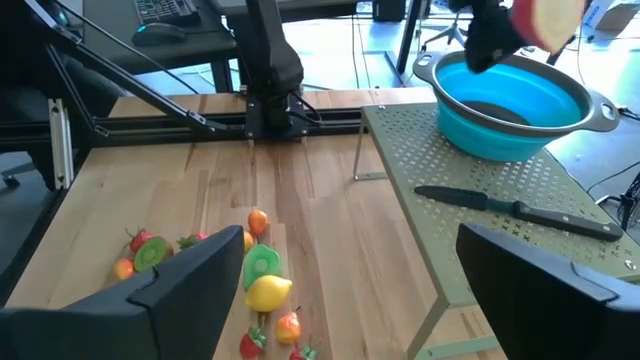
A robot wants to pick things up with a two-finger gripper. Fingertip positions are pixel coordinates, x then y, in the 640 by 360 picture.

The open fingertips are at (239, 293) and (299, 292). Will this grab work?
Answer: Yes

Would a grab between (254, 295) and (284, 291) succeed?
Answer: No

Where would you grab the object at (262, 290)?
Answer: [[240, 300], [296, 299]]

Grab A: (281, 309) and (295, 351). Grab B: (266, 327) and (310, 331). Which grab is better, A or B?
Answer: B

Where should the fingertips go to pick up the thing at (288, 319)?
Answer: [[267, 333], [307, 328]]

